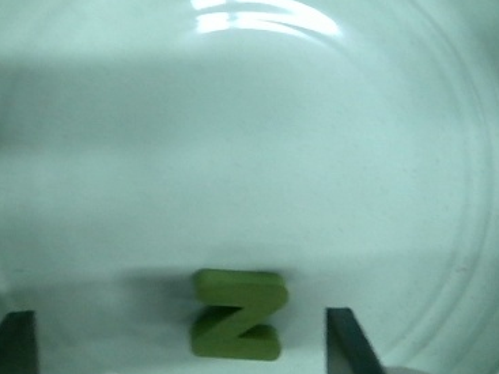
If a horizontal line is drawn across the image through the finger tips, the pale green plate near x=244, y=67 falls above it.
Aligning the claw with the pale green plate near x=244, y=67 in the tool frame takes 2 cm right and 8 cm up.
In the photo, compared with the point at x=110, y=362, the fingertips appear higher.
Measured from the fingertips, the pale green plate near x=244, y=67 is 8 cm away.
